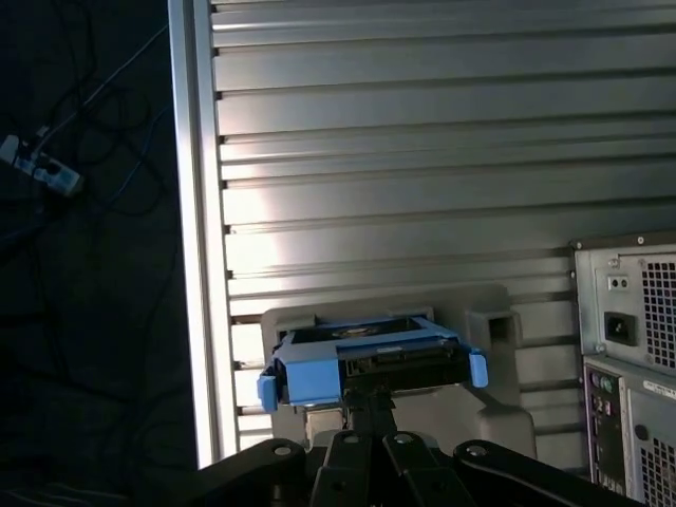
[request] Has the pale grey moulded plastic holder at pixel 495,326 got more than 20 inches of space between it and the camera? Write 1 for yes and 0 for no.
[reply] 0
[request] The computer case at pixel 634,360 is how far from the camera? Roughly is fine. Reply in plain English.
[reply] Estimated at 13 inches.
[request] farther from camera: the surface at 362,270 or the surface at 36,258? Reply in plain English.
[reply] I'd go with the surface at 36,258.
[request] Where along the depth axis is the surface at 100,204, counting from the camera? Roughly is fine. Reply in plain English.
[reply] Approximately 46 inches.
